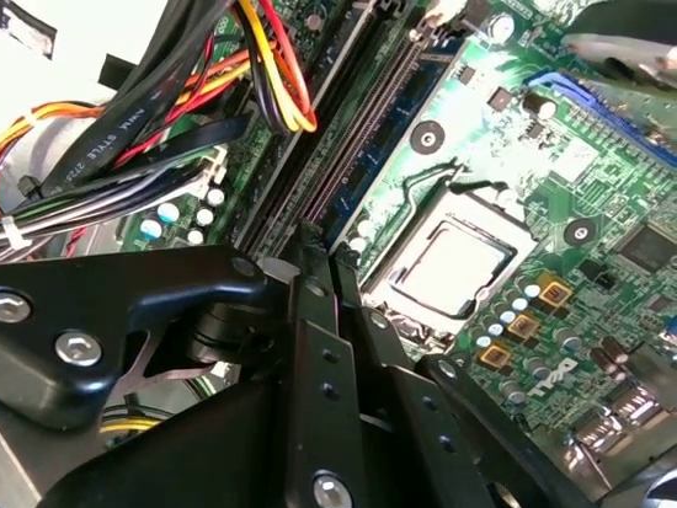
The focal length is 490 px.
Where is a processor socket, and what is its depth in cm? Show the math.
Pixel: (462, 246)
Edges: (410, 318), (493, 205)
Size in the image = sqrt((493 - 410)^2 + (318 - 205)^2) = 140 px
Real size ≈ 5.5 cm
Distance = focal length * real size / size in the image = 490 * 5.5 / 140 = 19.2 cm
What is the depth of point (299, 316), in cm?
10.7
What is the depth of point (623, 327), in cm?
21.3
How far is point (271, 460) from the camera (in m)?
0.071
